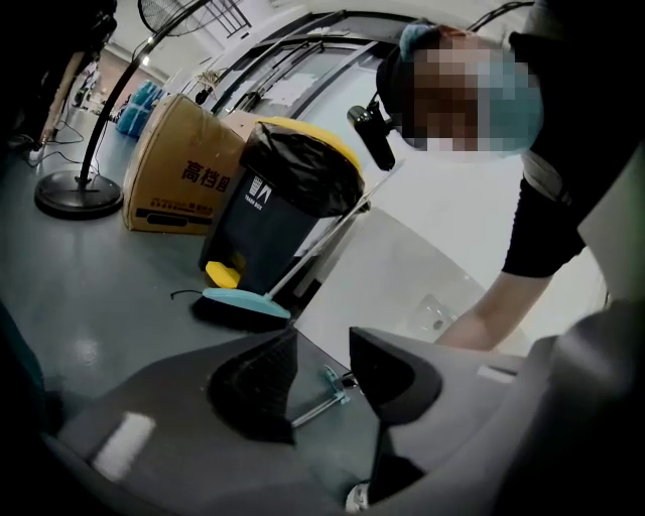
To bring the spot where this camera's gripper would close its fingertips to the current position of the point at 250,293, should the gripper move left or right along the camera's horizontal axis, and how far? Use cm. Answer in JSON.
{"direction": "left", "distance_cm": 19.7}

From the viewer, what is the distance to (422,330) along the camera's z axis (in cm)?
40.3

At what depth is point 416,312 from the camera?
40.7cm

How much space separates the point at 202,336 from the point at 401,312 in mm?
516

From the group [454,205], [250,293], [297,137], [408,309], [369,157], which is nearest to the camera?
[297,137]

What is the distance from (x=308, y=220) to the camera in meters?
0.335

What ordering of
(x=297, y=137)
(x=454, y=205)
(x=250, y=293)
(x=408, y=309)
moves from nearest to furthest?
(x=297, y=137) < (x=250, y=293) < (x=408, y=309) < (x=454, y=205)

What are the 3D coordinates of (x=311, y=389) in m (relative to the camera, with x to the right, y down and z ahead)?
(-0.033, 0.324, 0.307)

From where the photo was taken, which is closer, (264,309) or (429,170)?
(264,309)

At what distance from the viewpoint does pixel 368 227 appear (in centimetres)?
43.5

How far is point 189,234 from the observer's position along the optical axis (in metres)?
0.495

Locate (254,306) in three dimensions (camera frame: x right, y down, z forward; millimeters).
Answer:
(-184, 125, 365)

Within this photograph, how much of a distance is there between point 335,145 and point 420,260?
372 millimetres

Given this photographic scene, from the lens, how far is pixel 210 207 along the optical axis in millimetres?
528

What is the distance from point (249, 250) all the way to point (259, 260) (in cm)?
4.4

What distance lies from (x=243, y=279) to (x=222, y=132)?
1.653ft

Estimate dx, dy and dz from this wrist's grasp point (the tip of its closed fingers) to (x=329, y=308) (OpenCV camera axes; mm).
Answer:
(4, 107, 363)

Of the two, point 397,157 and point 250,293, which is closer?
point 250,293

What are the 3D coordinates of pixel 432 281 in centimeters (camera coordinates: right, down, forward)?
(31.6, 6.7, 39.1)

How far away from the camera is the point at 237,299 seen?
0.332 meters

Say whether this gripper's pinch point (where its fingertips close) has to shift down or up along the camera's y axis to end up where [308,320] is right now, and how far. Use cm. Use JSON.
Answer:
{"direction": "down", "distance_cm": 15.6}

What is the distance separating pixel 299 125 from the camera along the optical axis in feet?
0.941

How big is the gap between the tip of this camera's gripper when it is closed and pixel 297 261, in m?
0.305

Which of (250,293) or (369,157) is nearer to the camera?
(250,293)

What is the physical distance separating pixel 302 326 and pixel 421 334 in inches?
15.44

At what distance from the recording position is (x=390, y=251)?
1.377 ft

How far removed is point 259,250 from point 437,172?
755mm
